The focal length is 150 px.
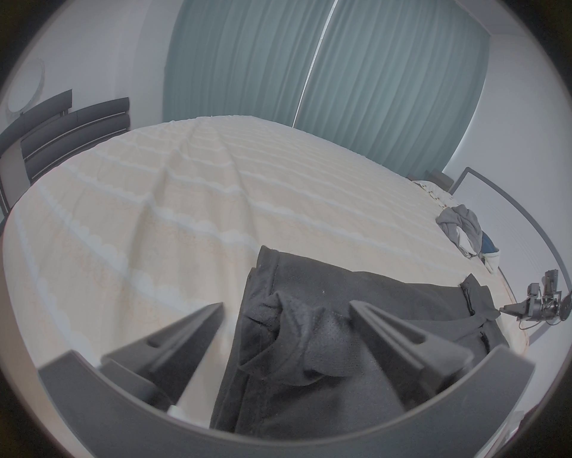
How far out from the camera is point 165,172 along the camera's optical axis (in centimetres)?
19.5

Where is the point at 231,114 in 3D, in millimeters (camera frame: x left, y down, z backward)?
(553, -1192, -1337)

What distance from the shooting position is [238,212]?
0.582ft

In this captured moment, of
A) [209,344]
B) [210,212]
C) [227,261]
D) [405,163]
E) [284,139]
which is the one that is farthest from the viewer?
[405,163]

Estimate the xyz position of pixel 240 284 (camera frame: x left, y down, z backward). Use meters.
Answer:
(0.036, 0.044, -0.119)

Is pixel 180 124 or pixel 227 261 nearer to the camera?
pixel 227 261

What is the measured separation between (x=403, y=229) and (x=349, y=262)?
22.8 cm

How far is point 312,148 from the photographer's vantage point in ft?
1.937

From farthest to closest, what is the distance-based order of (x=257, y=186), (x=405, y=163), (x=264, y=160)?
(x=405, y=163)
(x=264, y=160)
(x=257, y=186)

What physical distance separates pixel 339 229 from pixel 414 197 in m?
0.704

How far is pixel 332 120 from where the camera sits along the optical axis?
4.031 ft

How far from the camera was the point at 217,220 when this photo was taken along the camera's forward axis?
0.527 ft

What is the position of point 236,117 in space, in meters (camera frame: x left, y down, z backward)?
(0.300, -0.695, -0.807)

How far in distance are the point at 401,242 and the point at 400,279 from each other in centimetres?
10.7

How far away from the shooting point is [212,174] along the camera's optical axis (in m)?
0.228

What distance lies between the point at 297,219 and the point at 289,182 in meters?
0.105

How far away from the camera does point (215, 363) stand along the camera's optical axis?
0.074 meters

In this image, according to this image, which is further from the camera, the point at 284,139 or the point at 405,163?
the point at 405,163

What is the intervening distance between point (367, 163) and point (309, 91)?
3.143 ft

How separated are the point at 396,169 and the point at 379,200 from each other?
58.17 inches

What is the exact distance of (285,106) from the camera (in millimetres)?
1229

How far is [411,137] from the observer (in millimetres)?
1128

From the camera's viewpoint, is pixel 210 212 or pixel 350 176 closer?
pixel 210 212
